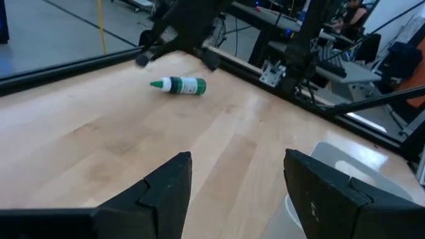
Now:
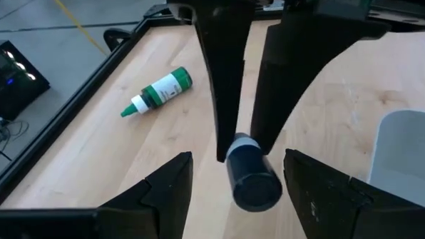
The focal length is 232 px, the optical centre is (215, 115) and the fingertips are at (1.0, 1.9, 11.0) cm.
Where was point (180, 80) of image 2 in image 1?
[199, 86]
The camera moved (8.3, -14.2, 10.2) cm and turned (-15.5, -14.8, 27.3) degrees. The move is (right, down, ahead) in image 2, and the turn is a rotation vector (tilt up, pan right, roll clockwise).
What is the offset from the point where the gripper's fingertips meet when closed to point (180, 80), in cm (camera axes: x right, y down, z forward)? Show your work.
Match in image 1: (199, 86)
Lens distortion: small
With the camera's turn undone = (199, 86) rotated by (15.5, 14.8, -27.3) degrees = (230, 17)
Disparity in y = 17 − 80 = -63 px
Pixels from centre = 17 − 115 = -98 px
Depth = (focal length × move down − pixels from centre × move ahead) / disparity = (232 × (-14.2) − (-98) × 10.2) / (-63) = (-3294.4 − (-999.6)) / (-63) = -2294.8 / (-63) = 36.4 cm
Right of the camera = (x − centre x) × depth / focal length = (180 − 215) × 36.4 / 232 = -5.5 cm
Down from the camera = (y − centre y) × depth / focal length = (80 − 115) × 36.4 / 232 = -5.5 cm
From the fingertips = (right, down, depth) − fingertips = (-5.5, -5.5, 36.4) − (1.0, 1.9, 11.0) = (-6.5, -7.4, 25.4) cm
Between the fingers? no
